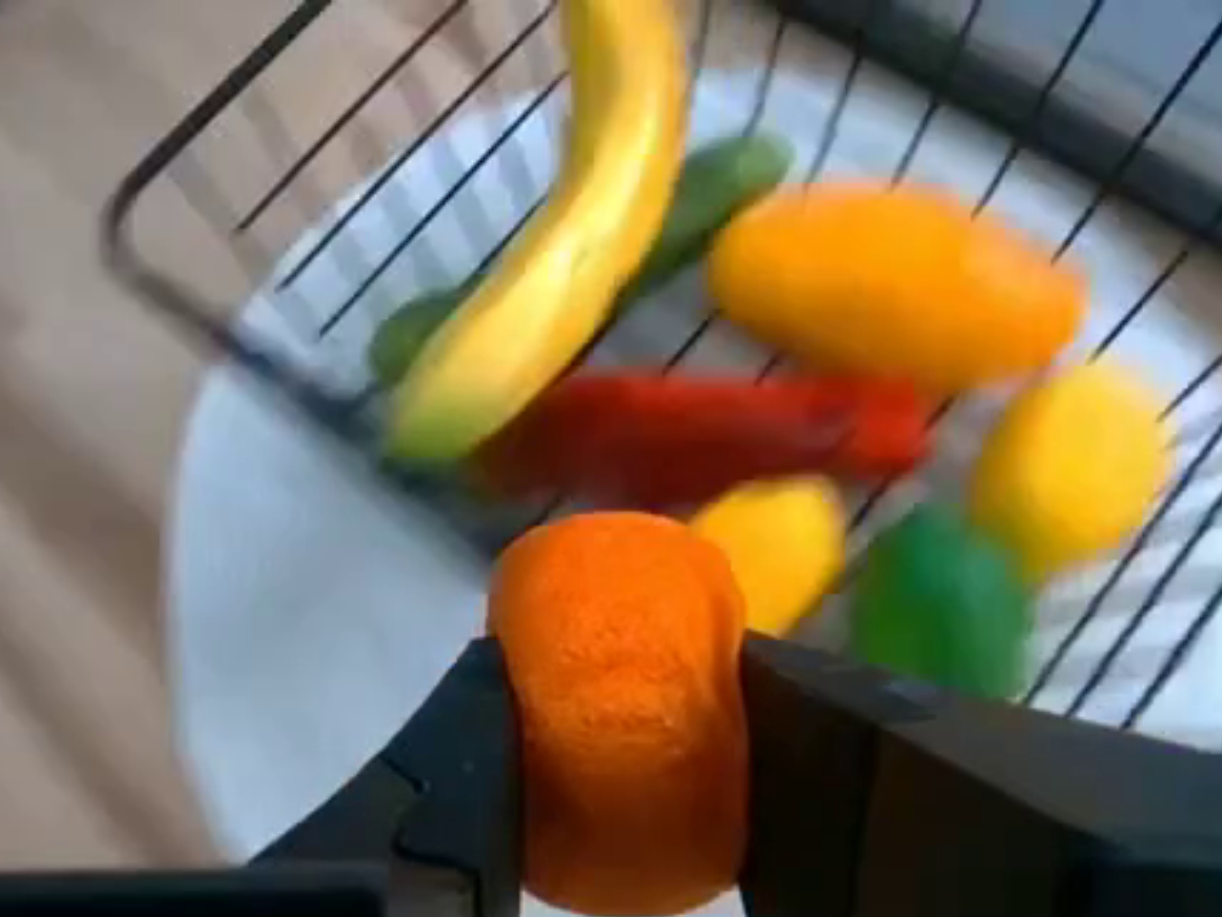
Operator: Horizontally in the photo, is the path from the lemon at (1069,472) to the banana at (506,344) to the right or to the left?
Robot: left
Operator: Is the lemon at (1069,472) broader than 2 inches? (yes/no)
Robot: yes
